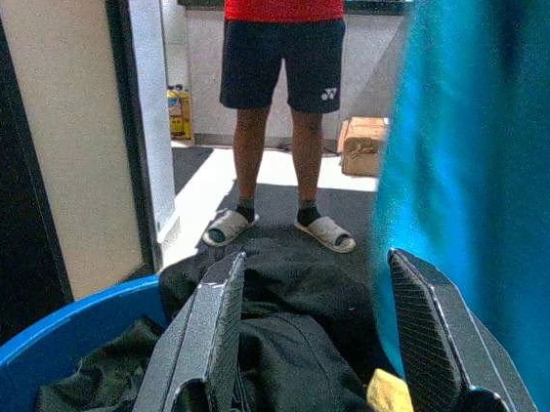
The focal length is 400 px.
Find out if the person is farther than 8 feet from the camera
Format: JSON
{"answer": false}
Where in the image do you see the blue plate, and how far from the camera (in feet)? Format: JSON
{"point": null, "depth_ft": null}
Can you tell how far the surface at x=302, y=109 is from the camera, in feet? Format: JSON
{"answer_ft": 4.2}
